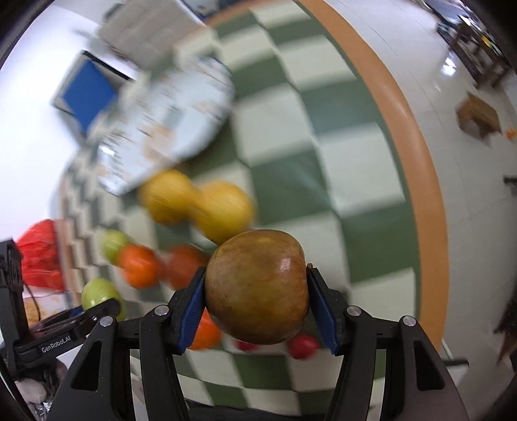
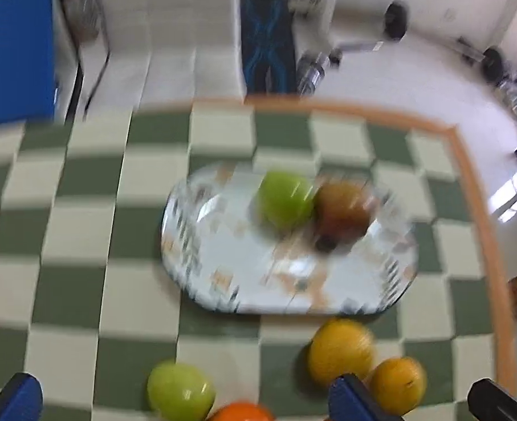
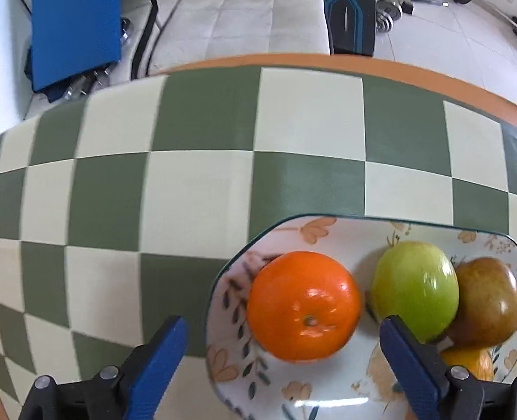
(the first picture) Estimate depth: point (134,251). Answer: 228mm
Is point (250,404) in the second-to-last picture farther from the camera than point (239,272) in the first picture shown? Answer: yes
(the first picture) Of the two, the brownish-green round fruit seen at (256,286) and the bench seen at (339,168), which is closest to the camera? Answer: the brownish-green round fruit
